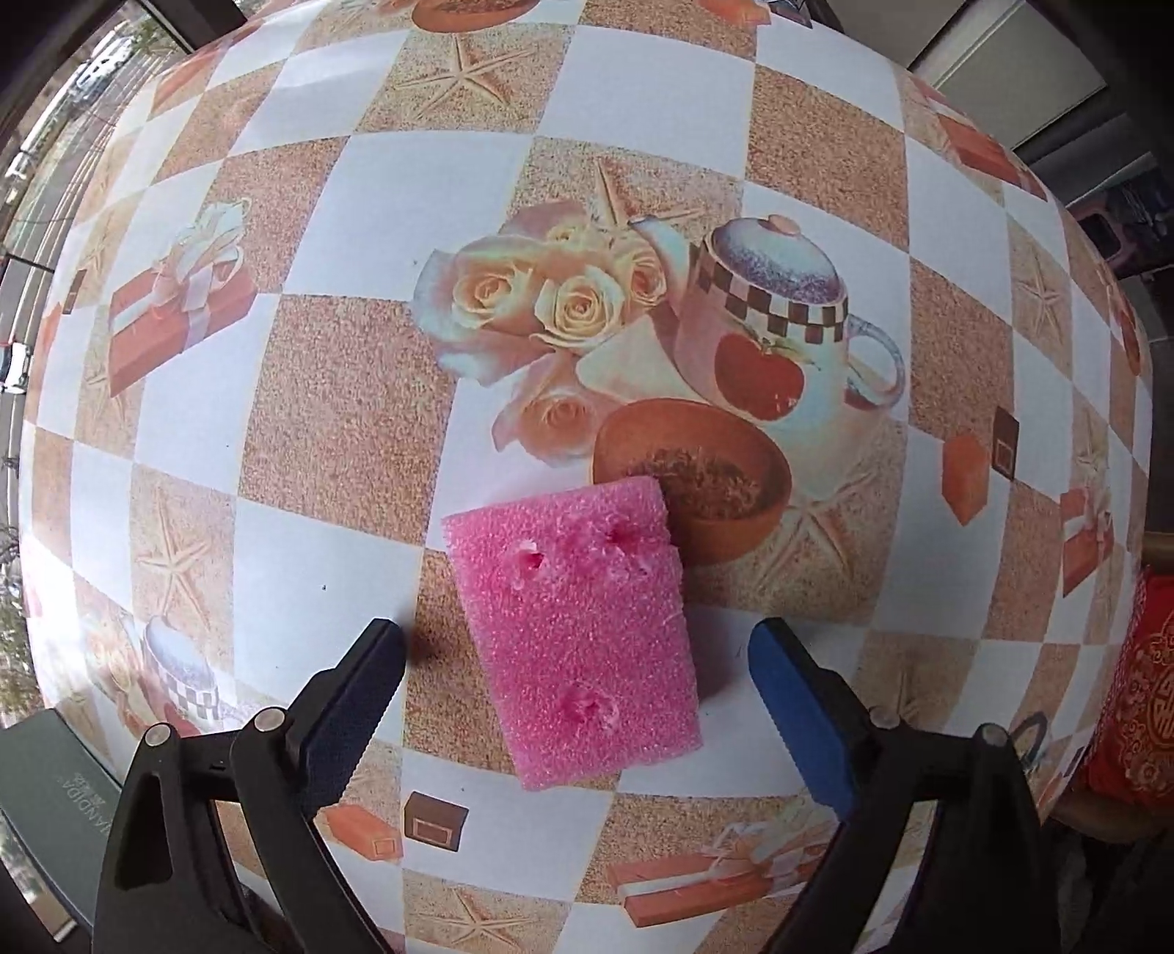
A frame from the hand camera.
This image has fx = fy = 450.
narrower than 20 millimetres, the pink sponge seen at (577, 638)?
nope
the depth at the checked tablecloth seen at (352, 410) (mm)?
Somewhere near 108 millimetres.
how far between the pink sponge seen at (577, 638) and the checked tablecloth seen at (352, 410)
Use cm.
~8.2 centimetres
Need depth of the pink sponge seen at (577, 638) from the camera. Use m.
About 0.091 metres from the camera.
